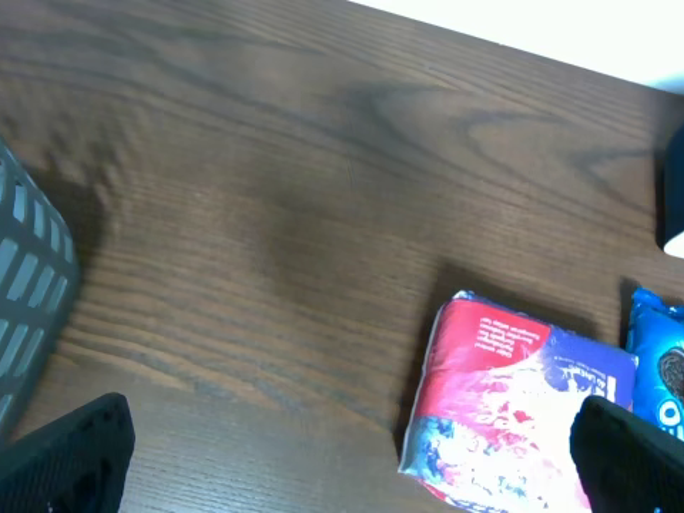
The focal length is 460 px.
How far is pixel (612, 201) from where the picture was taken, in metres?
0.392 metres
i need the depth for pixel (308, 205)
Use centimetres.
35.8 centimetres
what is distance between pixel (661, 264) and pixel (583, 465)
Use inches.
14.4 inches
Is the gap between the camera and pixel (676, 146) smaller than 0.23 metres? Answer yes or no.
No
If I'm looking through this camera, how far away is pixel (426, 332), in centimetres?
34.0 centimetres
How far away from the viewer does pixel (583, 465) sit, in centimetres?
9.1 centimetres
